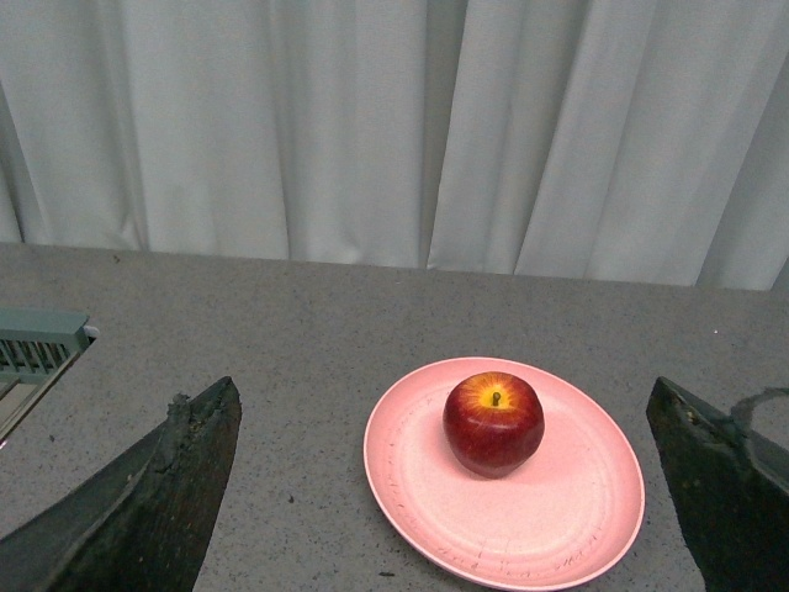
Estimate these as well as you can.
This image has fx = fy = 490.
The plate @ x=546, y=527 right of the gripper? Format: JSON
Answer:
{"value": true}
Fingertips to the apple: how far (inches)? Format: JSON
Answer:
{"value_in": 11.3}
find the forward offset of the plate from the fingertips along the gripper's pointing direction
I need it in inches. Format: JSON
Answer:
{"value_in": 6.2}
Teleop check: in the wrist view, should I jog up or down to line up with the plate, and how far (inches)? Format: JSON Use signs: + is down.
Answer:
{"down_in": 10.5}
